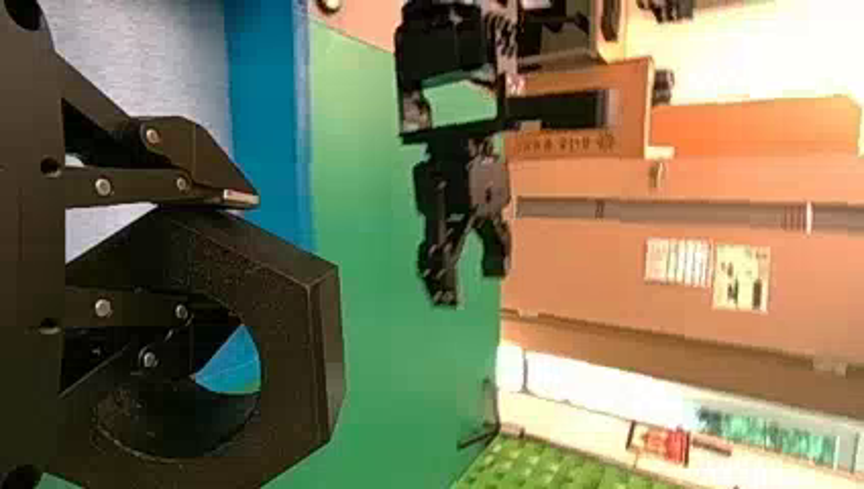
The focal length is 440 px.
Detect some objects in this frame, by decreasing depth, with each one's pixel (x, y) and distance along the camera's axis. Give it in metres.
white paper notice: [677, 261], 2.137 m
white paper notice: [742, 274], 2.000 m
orange cabinet: [783, 180], 1.936 m

